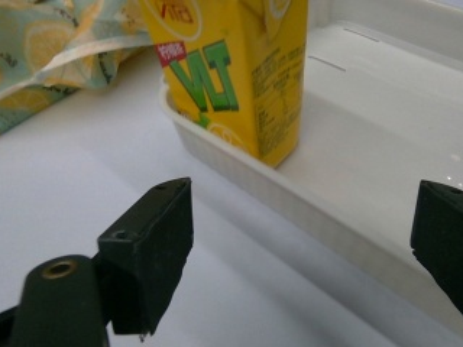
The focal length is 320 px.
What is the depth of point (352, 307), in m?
0.143
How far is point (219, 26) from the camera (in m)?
0.117
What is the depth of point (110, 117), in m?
0.220
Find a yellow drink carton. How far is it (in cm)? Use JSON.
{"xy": [233, 71], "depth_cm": 12.9}
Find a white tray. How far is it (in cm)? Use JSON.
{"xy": [428, 109], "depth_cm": 22.0}
